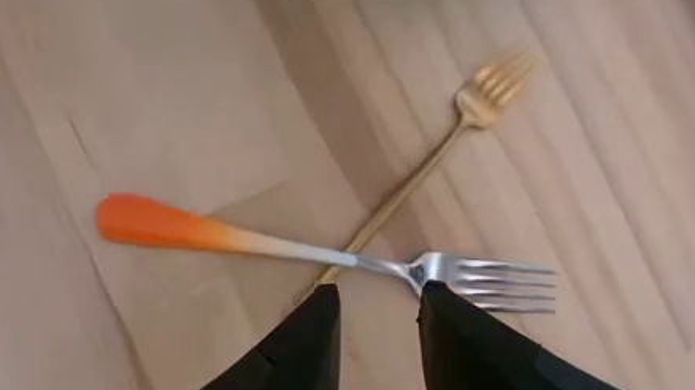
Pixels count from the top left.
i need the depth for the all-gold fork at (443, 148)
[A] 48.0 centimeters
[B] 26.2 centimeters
B
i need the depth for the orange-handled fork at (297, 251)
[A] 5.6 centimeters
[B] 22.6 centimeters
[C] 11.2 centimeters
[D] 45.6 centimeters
B
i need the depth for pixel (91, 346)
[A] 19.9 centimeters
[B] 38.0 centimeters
A
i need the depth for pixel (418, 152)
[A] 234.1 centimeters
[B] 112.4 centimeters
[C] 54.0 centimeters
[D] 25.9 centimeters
D
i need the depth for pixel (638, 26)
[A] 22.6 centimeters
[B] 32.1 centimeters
B
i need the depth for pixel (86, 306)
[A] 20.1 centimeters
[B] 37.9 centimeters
A
